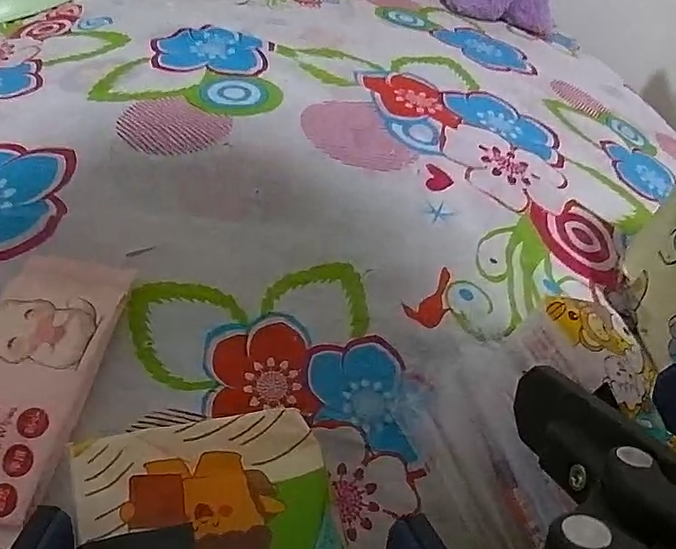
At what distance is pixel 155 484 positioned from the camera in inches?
3.98

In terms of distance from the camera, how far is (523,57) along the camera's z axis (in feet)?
1.37

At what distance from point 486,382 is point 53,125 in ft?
0.71

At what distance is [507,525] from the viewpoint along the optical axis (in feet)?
0.43

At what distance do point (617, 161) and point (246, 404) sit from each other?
0.947 ft

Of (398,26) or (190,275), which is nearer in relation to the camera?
(190,275)

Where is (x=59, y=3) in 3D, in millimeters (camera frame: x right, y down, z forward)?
(-209, -234, 364)

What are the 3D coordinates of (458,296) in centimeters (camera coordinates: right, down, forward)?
(4.3, 0.7, 18.9)

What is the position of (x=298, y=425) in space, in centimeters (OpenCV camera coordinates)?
(-0.9, 3.4, 11.8)

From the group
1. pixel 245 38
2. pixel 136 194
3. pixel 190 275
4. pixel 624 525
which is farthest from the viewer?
pixel 245 38

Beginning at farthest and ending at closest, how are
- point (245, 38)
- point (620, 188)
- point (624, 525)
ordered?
point (245, 38) > point (620, 188) > point (624, 525)

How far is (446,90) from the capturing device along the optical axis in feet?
1.05

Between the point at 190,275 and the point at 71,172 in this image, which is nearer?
the point at 190,275

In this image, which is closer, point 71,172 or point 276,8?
point 71,172

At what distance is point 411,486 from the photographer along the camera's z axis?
135mm

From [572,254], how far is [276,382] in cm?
14.9

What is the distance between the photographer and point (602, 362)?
13.1 cm

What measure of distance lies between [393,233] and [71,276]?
0.12 metres

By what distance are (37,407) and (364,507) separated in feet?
0.29

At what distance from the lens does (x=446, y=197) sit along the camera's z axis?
232mm

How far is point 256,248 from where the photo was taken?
0.611 feet

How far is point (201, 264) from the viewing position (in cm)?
17.6

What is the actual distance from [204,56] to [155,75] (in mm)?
39
